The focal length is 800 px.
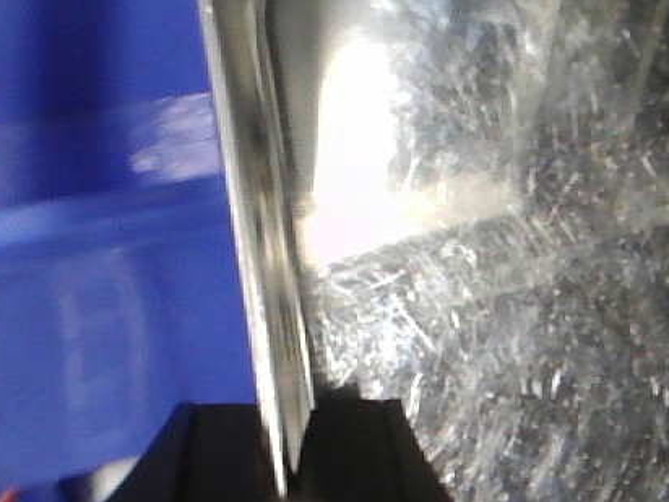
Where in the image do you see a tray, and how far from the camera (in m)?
(504, 275), 0.169 m

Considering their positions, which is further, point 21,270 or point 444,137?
point 21,270

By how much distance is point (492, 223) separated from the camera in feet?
0.559

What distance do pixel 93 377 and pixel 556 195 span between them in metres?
0.237

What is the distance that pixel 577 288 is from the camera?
0.569 feet

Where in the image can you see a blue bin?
[2, 208]

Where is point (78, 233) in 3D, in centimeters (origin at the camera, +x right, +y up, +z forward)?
(-8.9, 0.6, 27.4)

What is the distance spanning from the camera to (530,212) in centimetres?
17.4

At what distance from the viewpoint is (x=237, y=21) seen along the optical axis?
15.9cm

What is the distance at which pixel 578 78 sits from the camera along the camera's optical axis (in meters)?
0.183

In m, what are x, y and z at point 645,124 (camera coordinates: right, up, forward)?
(0.069, 0.028, 0.186)

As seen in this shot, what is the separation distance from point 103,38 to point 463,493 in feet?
1.635

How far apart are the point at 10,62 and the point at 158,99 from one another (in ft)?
0.365

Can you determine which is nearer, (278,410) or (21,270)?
(278,410)

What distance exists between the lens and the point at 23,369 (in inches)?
12.90

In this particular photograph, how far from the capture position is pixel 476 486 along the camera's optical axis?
162 mm

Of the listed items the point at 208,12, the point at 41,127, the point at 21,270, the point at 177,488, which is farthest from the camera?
the point at 41,127

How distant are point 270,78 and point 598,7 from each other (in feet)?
0.261

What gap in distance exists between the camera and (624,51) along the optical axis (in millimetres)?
187
